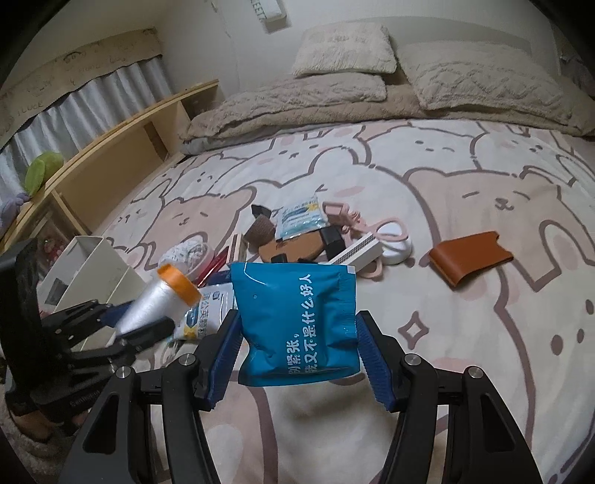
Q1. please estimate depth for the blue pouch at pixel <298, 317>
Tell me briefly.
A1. 4.1 inches from the camera.

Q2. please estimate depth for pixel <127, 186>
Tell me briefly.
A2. 32.8 inches from the camera.

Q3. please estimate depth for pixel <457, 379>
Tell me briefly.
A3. 2.5 inches from the camera.

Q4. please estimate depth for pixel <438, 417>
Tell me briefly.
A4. 4.5 inches from the camera.

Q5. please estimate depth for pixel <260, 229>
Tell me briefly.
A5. 11.9 inches from the camera.

